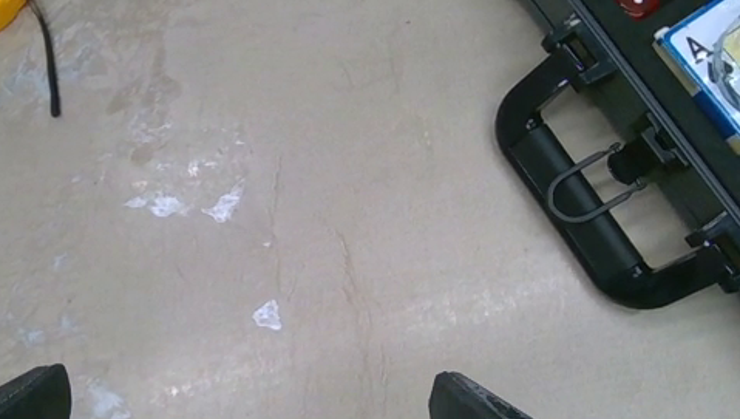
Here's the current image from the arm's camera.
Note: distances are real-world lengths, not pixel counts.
Going straight from pixel column 516, row 234 to pixel column 283, row 354 covers 14.8cm.
Looking through the camera, pixel column 283, row 354 is about 37.3cm away.
The straight-line distance between pixel column 714, row 334 and pixel column 11, row 173 is 41.8cm.
The z-distance from the camera to pixel column 516, row 234 is 38.7cm.
From the viewpoint, pixel column 11, row 173 is farther than pixel column 669, row 57 by approximately 5.3cm.
The distance between the lens and pixel column 714, row 334 is 37.5cm.
Pixel column 635, row 130 is at a depth of 36.3cm.
The depth of pixel column 555, row 22 is 38.3cm.
